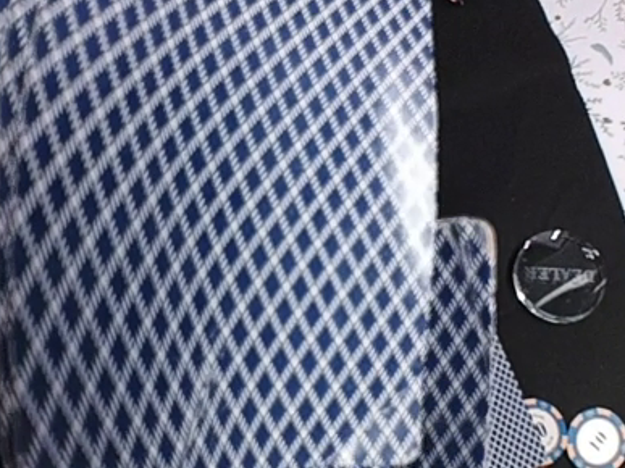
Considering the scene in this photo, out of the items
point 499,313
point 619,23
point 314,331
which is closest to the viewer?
point 314,331

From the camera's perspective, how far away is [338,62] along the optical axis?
7.2cm

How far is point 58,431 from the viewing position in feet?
0.138

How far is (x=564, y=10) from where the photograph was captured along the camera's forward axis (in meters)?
0.444

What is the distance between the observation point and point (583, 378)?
0.288m

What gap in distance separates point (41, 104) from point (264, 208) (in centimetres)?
2.7

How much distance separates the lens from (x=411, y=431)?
6.9cm

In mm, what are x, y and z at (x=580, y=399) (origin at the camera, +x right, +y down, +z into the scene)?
(155, 95, 283)

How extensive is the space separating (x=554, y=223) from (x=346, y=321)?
0.315 metres

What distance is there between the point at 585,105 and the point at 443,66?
0.117m

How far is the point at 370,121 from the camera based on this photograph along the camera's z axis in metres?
0.074

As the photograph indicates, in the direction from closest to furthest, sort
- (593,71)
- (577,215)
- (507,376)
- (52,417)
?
(52,417) → (507,376) → (577,215) → (593,71)

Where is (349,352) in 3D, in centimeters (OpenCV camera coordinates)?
(0.5, 1.5, 6.6)

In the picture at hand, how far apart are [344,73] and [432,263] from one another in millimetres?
29

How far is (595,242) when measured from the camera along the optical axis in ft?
1.079

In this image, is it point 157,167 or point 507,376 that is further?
point 507,376

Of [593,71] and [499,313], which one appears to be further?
[593,71]

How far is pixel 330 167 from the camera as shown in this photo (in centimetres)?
6.9

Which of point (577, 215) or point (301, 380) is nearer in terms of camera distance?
point (301, 380)

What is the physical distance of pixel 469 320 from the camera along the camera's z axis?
0.073 meters

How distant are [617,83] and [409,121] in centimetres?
41.1

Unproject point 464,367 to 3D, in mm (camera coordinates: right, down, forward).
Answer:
(21, 18, 72)
